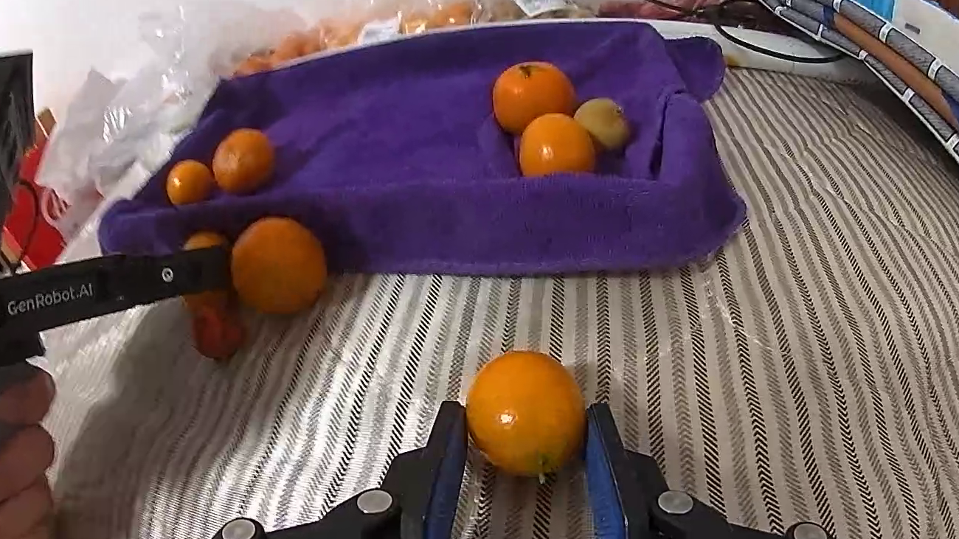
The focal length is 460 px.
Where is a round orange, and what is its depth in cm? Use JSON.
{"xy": [527, 412], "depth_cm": 10.8}
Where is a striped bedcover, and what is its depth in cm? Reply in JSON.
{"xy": [811, 390], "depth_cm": 12.5}
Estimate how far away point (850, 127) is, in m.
0.231
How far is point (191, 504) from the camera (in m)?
0.118
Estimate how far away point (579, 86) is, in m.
0.254
